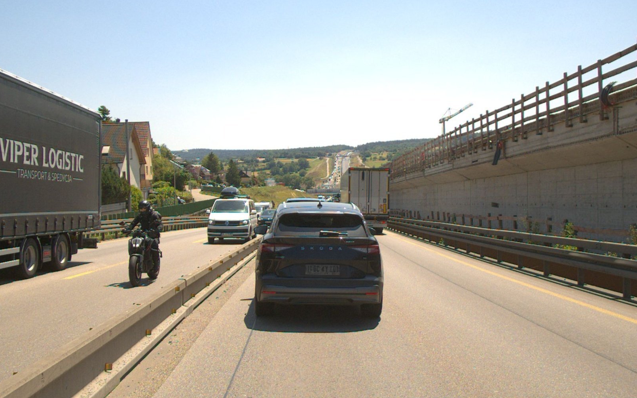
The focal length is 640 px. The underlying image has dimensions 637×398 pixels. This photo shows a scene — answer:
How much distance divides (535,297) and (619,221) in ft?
35.5

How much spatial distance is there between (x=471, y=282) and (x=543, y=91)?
40.7 ft

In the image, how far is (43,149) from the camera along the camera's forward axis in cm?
1395

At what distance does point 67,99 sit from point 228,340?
10111mm

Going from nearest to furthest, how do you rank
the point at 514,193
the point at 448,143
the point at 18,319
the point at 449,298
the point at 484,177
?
1. the point at 18,319
2. the point at 449,298
3. the point at 514,193
4. the point at 484,177
5. the point at 448,143

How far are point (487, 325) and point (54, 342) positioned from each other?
18.0ft

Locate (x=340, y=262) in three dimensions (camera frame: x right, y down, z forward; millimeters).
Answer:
(281, 780, 8160)

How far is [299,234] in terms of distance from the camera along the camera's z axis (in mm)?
8235

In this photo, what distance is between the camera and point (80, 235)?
18288 mm

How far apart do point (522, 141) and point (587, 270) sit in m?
11.8

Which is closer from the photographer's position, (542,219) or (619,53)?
(619,53)

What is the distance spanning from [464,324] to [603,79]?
1320cm

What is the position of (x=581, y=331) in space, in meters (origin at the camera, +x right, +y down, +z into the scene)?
(3.36, 1.62, 8.24)

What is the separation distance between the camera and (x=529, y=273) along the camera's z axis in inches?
627

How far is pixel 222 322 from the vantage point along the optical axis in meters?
8.59

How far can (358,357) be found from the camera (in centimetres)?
660

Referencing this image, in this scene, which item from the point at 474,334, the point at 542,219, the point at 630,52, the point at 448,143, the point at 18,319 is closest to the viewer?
the point at 474,334

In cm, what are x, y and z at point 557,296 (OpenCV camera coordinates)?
(436, 169, 1176)

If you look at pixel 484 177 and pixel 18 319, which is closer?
pixel 18 319

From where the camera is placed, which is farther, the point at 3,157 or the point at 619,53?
the point at 619,53

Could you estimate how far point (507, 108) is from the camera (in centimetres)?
2785

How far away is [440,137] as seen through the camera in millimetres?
41566

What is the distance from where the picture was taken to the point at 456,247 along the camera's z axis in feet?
85.1
